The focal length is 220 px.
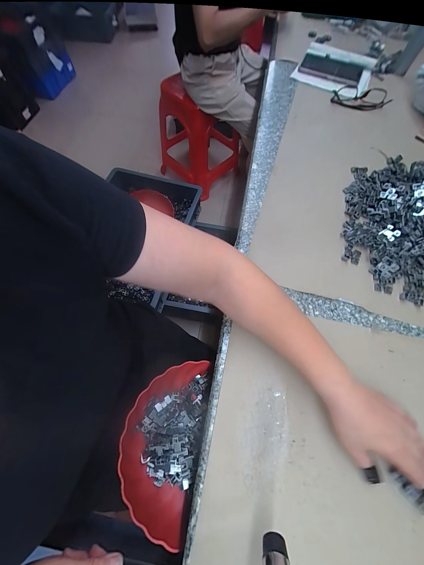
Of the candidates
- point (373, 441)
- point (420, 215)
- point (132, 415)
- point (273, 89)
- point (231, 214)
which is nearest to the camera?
point (373, 441)

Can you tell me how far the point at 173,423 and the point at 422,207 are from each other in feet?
1.972

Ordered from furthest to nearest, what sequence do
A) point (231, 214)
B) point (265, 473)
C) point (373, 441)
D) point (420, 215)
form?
1. point (231, 214)
2. point (420, 215)
3. point (265, 473)
4. point (373, 441)

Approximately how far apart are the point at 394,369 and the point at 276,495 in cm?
24.0

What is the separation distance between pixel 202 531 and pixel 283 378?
0.198 meters

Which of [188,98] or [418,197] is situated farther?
[188,98]

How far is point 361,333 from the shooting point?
346 millimetres

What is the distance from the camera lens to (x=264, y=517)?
258 mm

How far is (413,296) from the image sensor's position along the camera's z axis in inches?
14.45

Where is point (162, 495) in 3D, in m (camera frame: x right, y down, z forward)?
(-0.079, 0.340, 0.353)

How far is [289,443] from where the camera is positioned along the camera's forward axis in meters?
0.286

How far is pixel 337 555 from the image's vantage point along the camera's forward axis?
25.2 centimetres

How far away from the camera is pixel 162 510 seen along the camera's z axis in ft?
1.111

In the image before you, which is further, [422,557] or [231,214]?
[231,214]

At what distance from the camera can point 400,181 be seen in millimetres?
435

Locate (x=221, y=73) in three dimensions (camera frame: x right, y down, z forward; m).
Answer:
(0.044, -0.981, 1.034)

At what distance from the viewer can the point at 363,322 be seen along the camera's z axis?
13.93 inches

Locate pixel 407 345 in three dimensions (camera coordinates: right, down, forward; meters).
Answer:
(0.304, 0.098, 0.343)

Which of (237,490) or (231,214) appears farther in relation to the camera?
(231,214)

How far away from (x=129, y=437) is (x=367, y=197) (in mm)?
604

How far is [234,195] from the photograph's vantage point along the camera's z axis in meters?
1.566

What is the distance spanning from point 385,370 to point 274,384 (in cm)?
16.7

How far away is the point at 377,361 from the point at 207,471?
283 mm
